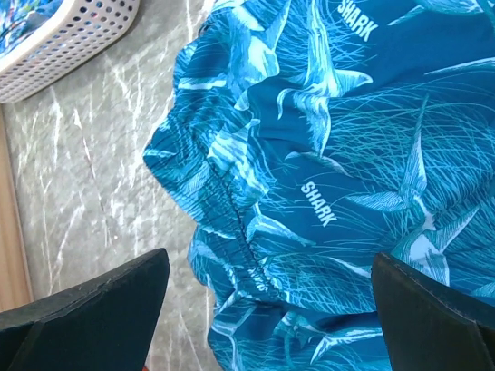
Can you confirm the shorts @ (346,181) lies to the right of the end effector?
yes

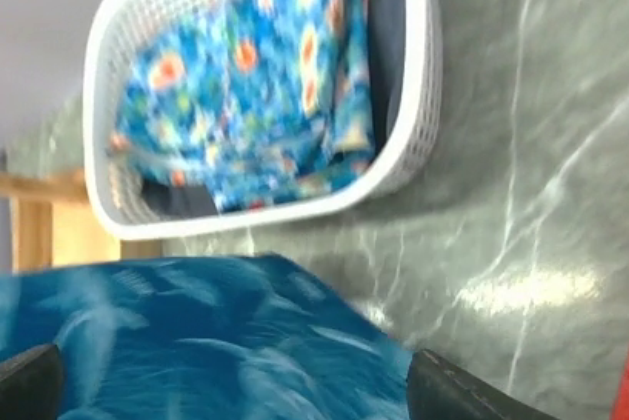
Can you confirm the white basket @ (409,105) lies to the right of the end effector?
yes

